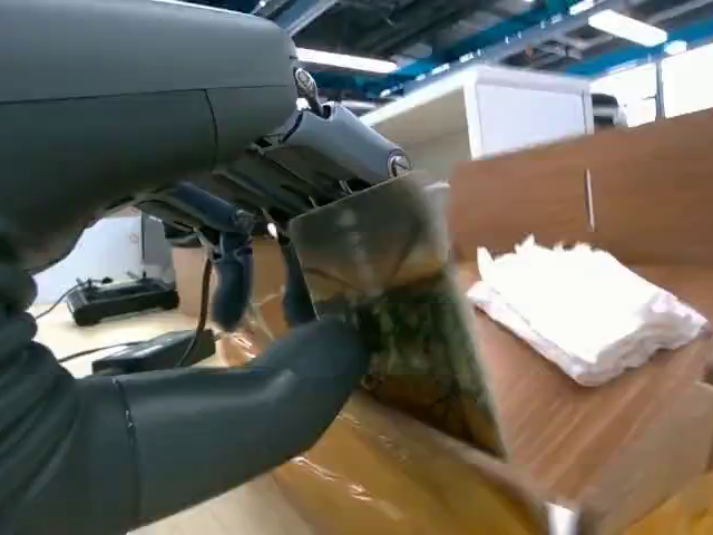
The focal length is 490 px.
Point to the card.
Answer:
[394,308]

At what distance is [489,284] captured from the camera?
8.72 inches

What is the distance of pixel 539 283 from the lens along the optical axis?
0.665ft

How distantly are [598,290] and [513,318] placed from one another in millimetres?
34

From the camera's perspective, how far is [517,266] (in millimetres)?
223

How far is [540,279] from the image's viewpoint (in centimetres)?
20.5

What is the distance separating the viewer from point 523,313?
0.19m

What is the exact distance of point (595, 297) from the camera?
0.18 m

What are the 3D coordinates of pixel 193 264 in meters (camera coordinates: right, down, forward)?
(-0.269, -0.005, 0.799)

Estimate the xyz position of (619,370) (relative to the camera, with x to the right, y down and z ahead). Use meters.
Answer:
(0.083, 0.033, 0.151)

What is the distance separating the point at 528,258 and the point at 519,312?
4.1 cm

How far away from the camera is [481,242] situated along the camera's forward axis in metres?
0.27

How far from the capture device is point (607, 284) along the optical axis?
0.590ft
